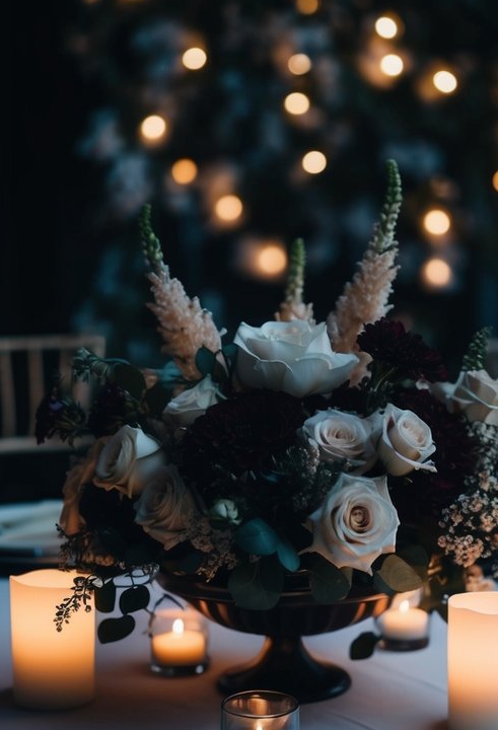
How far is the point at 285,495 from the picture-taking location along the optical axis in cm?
103

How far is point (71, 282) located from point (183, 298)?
215 centimetres

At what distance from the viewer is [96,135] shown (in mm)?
3071

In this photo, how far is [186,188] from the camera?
316cm

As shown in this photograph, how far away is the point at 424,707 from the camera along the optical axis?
115 cm

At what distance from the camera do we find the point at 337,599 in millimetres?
1023

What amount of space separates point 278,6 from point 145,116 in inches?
18.1

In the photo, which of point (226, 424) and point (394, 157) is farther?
point (394, 157)

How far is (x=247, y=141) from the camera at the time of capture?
10.4 feet

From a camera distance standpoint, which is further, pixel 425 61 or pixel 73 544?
pixel 425 61

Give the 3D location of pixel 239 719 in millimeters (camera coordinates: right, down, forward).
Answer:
(-7, 294, 992)

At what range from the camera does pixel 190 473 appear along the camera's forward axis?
106cm

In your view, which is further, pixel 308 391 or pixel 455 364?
pixel 455 364

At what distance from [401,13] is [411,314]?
789 millimetres

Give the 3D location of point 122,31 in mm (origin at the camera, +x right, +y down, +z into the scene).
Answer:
(-340, -895, 3192)

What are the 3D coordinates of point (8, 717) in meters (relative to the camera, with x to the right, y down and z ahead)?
(-0.23, 0.33, 1.13)

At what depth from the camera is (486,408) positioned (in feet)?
3.75

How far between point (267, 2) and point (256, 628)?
7.61ft

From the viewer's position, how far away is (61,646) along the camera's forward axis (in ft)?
3.71

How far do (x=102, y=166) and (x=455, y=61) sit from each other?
0.98 meters

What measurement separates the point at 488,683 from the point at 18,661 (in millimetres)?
440
